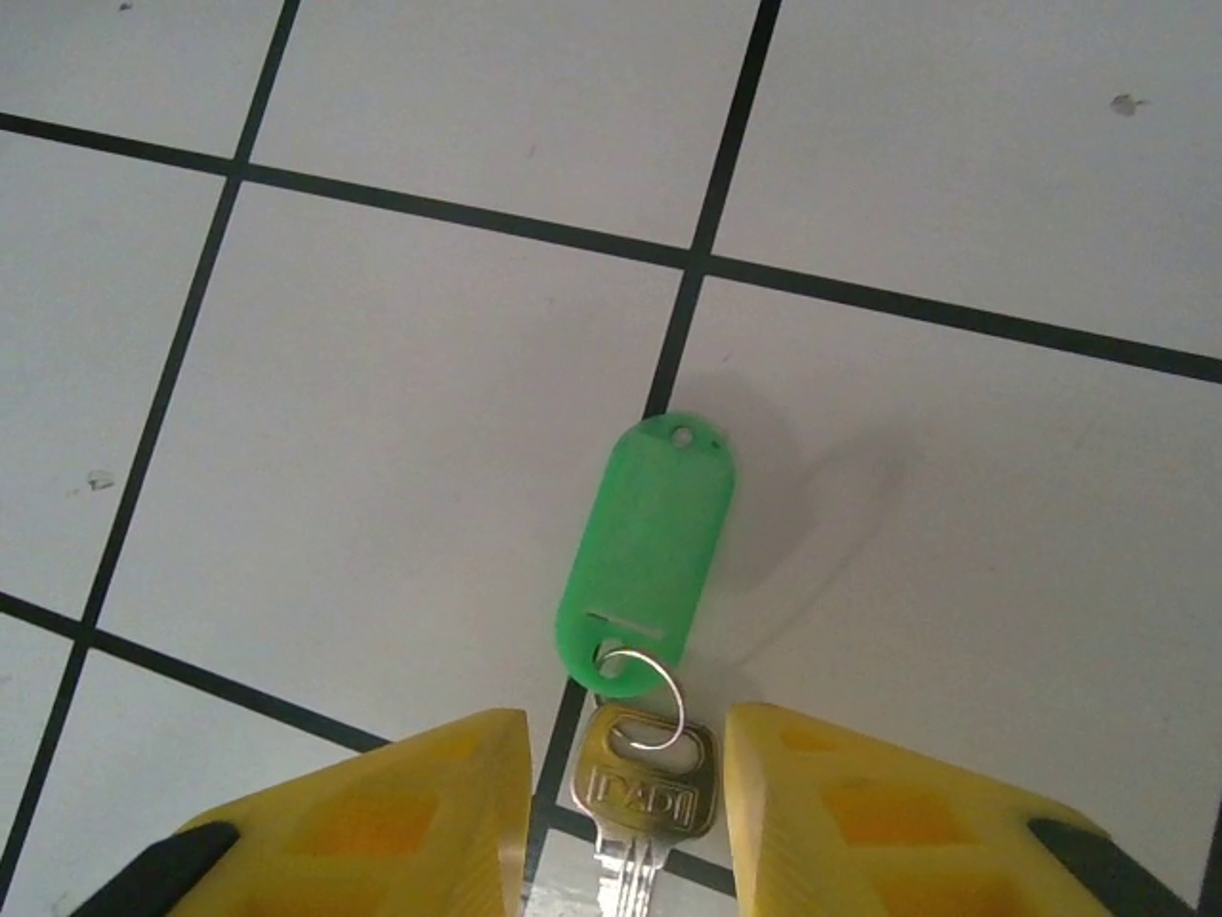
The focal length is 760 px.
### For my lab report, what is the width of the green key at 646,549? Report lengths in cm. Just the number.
2.1

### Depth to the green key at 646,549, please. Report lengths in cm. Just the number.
12.1

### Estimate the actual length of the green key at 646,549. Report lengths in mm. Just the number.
48

